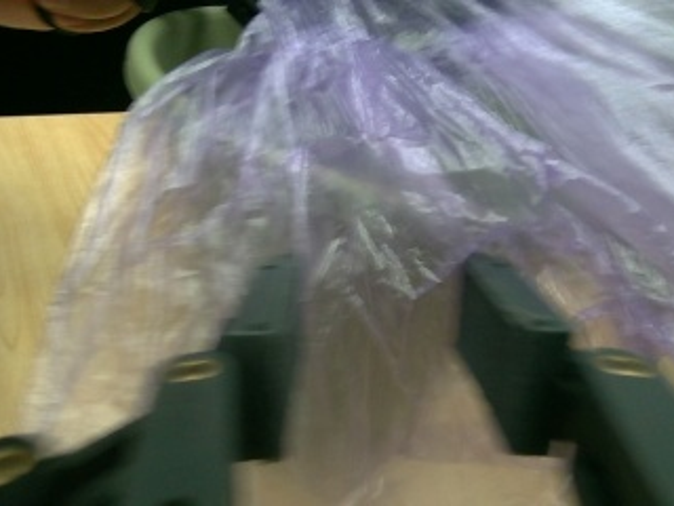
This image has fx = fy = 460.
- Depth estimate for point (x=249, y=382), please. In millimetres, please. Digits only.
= 65
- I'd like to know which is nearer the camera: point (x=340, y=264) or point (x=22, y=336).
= point (x=340, y=264)
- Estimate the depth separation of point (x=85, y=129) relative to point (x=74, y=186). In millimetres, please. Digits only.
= 85
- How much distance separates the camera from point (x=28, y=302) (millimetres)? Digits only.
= 306
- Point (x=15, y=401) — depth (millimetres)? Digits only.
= 252
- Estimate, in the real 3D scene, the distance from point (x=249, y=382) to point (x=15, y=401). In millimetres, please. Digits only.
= 258
